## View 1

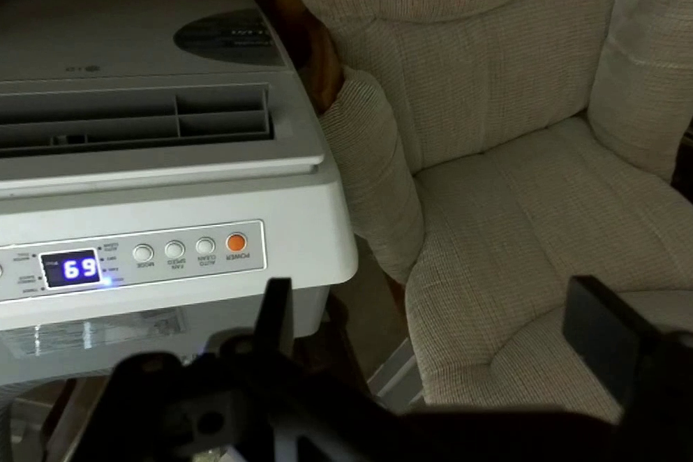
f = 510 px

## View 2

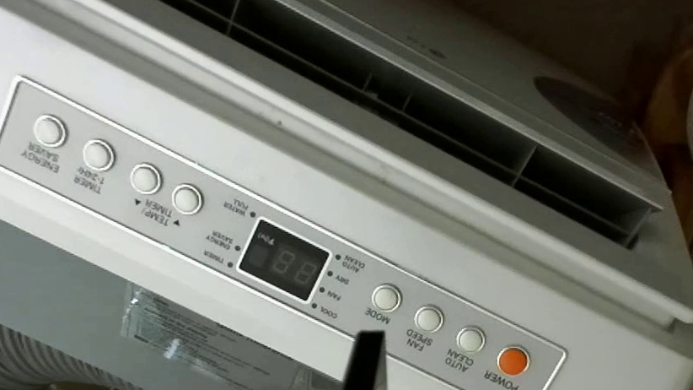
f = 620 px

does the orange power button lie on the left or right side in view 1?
left
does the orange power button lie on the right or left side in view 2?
right
